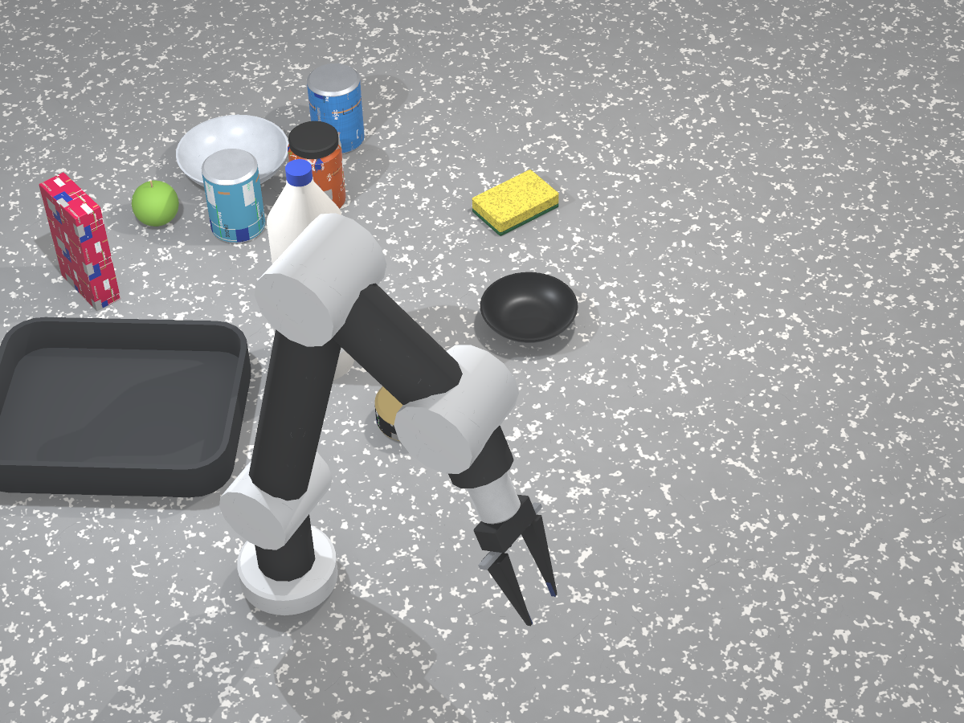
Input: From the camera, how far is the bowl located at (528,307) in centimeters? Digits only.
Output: 230
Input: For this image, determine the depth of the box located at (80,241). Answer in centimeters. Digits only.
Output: 222
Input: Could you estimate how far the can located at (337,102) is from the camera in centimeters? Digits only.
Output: 246
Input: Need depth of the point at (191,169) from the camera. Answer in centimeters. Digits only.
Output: 249
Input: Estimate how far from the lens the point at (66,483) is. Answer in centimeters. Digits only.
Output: 208
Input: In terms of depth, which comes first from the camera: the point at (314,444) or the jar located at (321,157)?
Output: point at (314,444)
